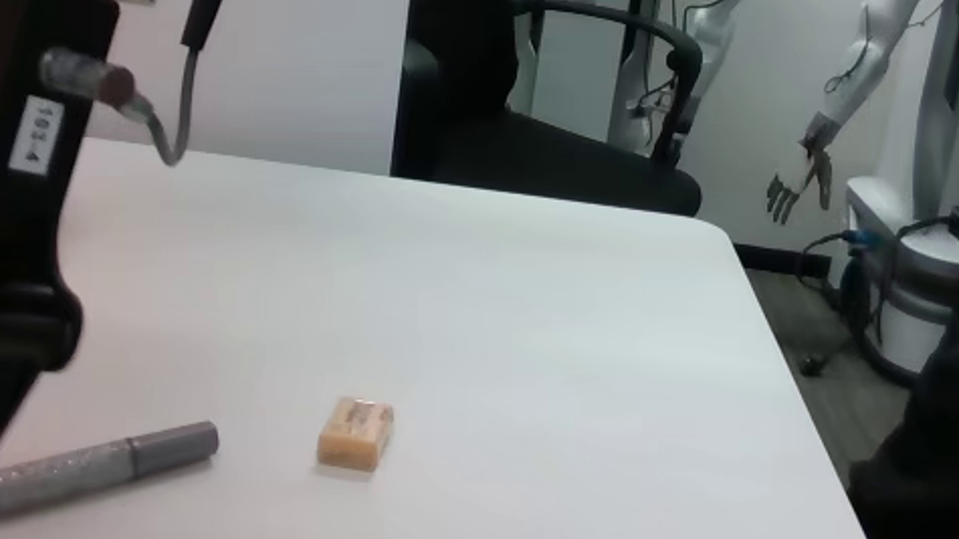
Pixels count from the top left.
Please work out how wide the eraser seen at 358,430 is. Probably around 2.4 centimetres.
